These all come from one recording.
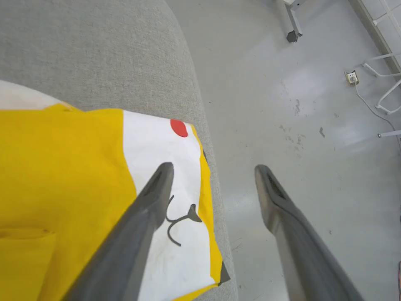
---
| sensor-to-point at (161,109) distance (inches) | 8.8 |
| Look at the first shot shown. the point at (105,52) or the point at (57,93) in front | point at (57,93) |
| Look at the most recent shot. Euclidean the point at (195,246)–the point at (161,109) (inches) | 5.7 |
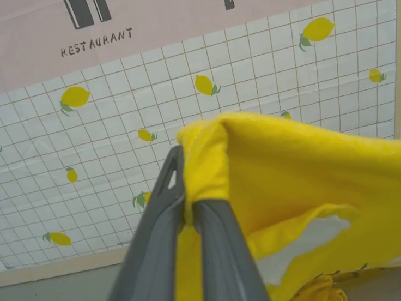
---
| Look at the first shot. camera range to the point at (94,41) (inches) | 7.8 |
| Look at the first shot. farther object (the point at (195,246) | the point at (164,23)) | point at (164,23) |
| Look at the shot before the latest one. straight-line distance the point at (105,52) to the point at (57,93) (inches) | 2.5 |
